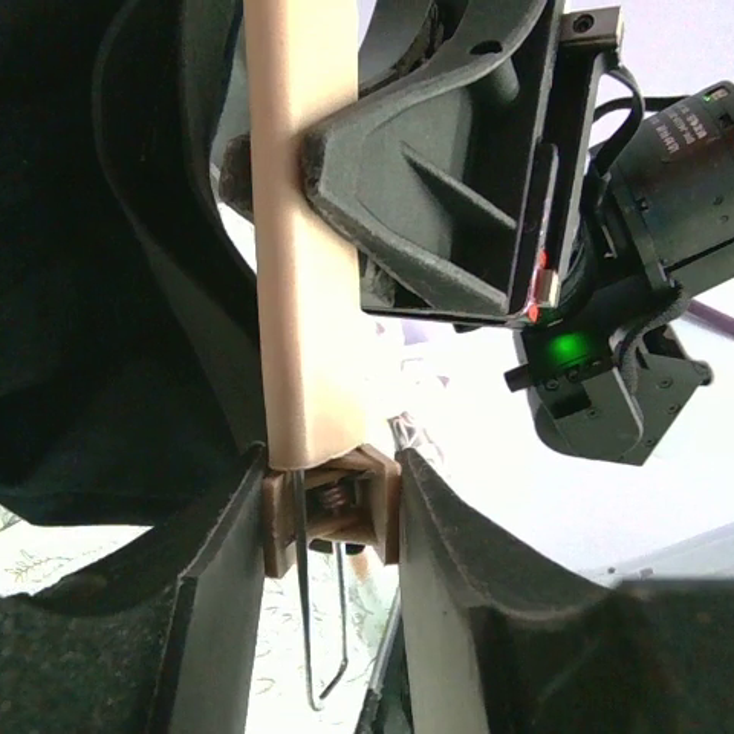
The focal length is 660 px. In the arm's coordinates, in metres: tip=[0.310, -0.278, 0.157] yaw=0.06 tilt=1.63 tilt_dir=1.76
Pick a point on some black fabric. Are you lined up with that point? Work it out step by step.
Black fabric: pixel (81, 409)
Spot straight below the gripper: (332, 459)
Gap right in the picture ≈ 0.004 m
Gap up in the picture ≈ 0.061 m
Picture right, in the arm's axes = (cos(yaw), sin(yaw)) = (cos(0.06), sin(0.06)) = (0.998, 0.060)
Picture up, in the arm's axes = (-sin(yaw), cos(yaw)) = (-0.060, 0.998)
Move = gap right · picture right + gap up · picture up = 0.004 · (0.998, 0.060) + 0.061 · (-0.060, 0.998) = (0.000, 0.061) m
Goal = tip + move = (0.310, -0.278) + (0.000, 0.061) = (0.310, -0.217) m
Distance to move = √(0.000² + 0.061²) = 0.061 m
Lined up (within 0.02 m)? 0.061 ≥ 0.02, so no
